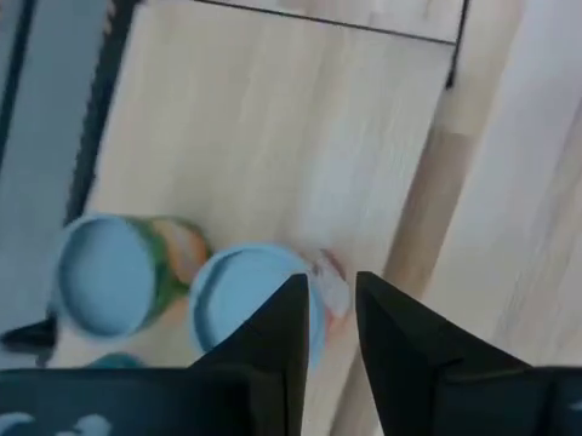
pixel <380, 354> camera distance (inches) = 3.3
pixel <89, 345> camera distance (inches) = 10.5
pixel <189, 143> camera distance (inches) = 9.5
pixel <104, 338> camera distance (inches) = 7.3
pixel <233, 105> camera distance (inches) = 9.1
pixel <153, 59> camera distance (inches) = 10.0
